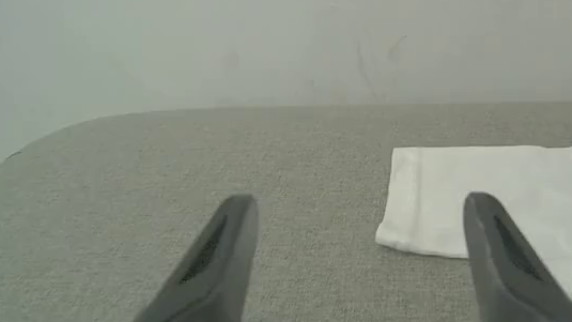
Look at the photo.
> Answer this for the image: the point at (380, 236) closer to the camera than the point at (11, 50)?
yep
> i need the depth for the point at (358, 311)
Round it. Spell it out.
nine inches
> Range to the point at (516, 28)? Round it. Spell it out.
nineteen inches
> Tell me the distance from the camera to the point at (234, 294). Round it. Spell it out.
three inches
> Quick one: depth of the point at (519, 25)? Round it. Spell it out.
nineteen inches
